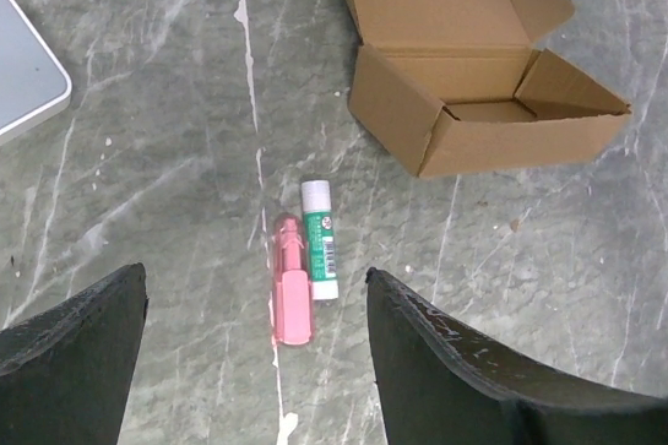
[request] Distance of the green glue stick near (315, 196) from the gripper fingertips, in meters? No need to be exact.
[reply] 0.22 m
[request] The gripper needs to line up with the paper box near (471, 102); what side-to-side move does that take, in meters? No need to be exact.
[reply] 0.17 m right
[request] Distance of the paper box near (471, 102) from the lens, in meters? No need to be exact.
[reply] 0.45 m
